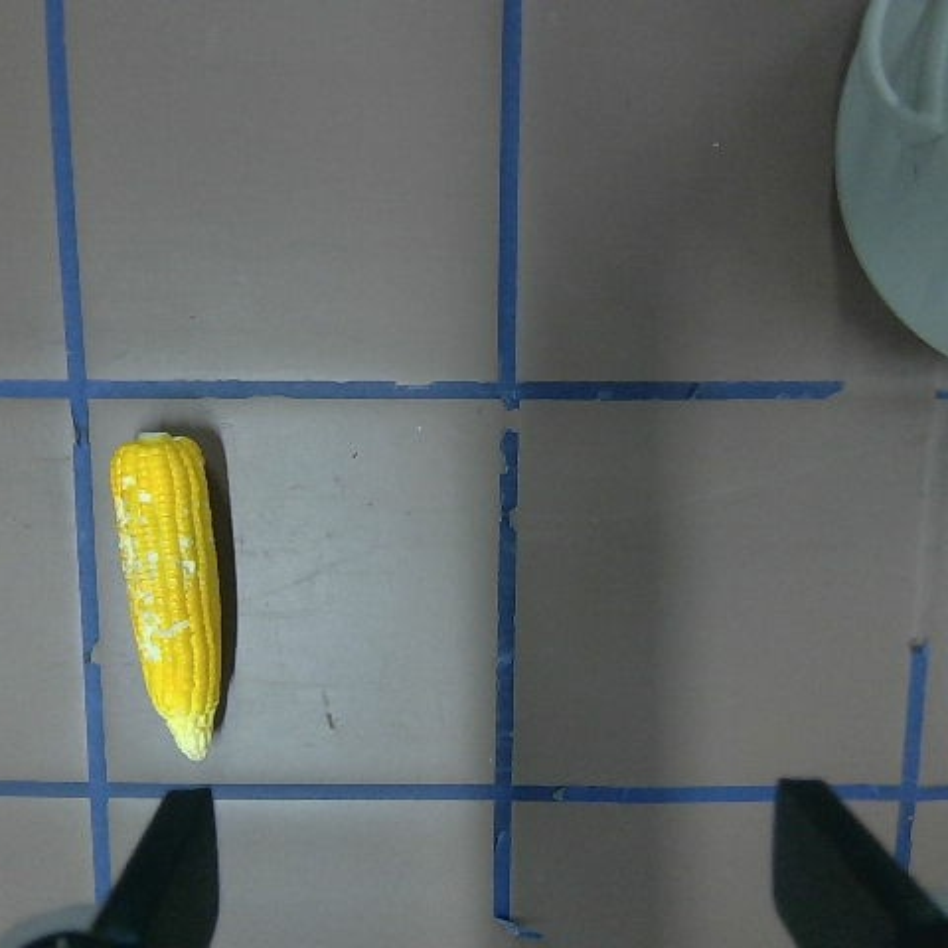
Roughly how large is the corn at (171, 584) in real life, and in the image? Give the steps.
True size ≈ 18.4 cm
Edges: (153, 432), (192, 760)
Size in pixels = √((192 - 153)² + (760 - 432)²) = 330 px
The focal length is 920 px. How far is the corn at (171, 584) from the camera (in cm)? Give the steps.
Depth = focal length × true size / size in pixels = 920 × 18.4 / 330 = 51.3 cm
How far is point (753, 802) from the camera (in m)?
0.543
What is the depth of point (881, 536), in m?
0.517
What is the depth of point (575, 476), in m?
0.513
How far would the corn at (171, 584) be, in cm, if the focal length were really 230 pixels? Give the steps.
Depth = focal length × true size / size in pixels = 230 × 18.4 / 330 = 12.8 cm
